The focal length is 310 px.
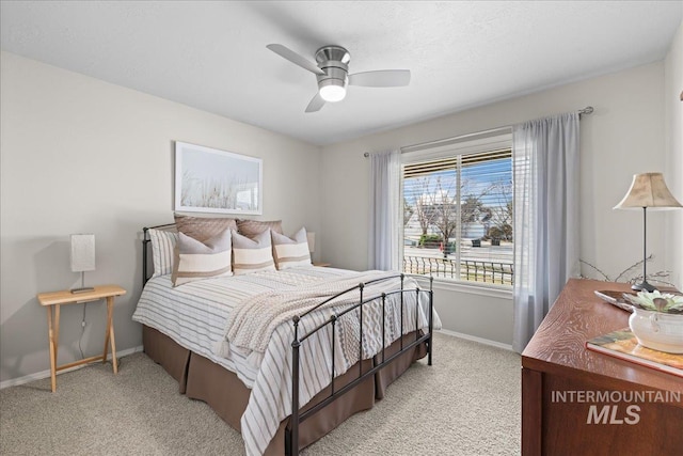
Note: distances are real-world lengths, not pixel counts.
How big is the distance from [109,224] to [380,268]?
3.06 metres

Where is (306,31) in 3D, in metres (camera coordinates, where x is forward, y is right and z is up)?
(2.13, -0.24, 1.36)

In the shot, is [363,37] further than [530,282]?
No

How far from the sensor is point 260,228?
367 centimetres

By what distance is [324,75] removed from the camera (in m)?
2.27

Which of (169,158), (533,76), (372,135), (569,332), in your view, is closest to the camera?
(569,332)

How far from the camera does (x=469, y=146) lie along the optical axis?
3559mm

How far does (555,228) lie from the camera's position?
9.33 ft

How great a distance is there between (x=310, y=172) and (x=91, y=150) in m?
2.79

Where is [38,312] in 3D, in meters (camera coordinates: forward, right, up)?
(2.55, -2.51, -0.70)

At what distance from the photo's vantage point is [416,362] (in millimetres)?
2887

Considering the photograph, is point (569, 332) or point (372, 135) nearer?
point (569, 332)

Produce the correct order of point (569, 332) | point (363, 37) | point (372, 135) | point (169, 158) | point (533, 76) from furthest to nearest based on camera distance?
point (372, 135) → point (169, 158) → point (533, 76) → point (363, 37) → point (569, 332)

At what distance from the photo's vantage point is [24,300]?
8.15ft

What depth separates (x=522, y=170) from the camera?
3082 millimetres

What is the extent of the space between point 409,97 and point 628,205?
213 cm

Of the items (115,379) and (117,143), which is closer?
(115,379)

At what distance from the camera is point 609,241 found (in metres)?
2.67

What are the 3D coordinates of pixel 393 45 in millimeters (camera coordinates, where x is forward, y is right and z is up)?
(2303, 387, 1366)

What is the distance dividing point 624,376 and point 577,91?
9.83ft

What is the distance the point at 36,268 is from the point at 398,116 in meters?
3.84

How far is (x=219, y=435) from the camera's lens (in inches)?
73.6

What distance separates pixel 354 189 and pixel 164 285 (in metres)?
2.79
